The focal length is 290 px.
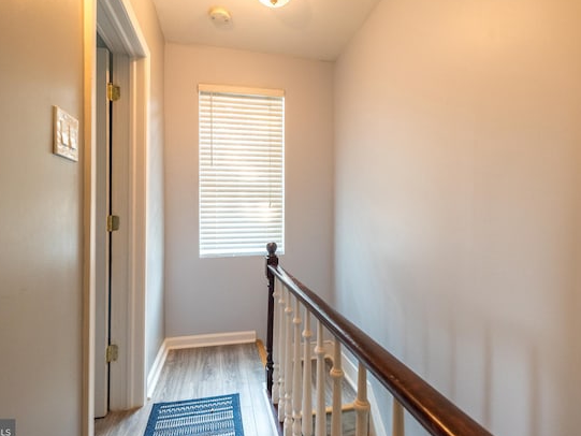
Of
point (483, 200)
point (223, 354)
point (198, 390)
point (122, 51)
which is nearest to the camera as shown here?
point (483, 200)

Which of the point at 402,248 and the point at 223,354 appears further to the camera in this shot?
the point at 223,354

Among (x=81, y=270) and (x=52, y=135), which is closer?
(x=52, y=135)

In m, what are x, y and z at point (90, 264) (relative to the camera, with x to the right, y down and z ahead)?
(-0.70, 0.16, 1.00)

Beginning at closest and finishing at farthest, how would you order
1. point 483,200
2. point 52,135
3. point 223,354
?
point 52,135
point 483,200
point 223,354

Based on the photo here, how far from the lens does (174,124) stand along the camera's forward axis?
8.17ft

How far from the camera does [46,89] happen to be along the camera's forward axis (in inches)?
29.9

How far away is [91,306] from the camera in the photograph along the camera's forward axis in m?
1.01

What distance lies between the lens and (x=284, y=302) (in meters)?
1.52

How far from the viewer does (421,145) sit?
5.44 feet

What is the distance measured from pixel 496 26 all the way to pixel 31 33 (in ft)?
5.21

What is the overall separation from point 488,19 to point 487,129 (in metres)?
0.46

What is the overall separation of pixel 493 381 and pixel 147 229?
1906 mm

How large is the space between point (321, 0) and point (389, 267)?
1888 millimetres

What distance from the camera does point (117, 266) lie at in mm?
1693

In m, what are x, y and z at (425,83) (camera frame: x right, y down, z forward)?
(0.75, -0.75, 1.62)

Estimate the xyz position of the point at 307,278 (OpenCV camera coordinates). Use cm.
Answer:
(16, 58, 283)

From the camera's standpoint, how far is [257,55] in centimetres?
264

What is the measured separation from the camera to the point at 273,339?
1872 mm

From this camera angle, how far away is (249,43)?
2.50 m

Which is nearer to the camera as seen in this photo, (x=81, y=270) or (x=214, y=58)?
(x=81, y=270)

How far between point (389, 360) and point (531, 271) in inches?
30.4

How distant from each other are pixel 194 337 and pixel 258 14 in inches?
105
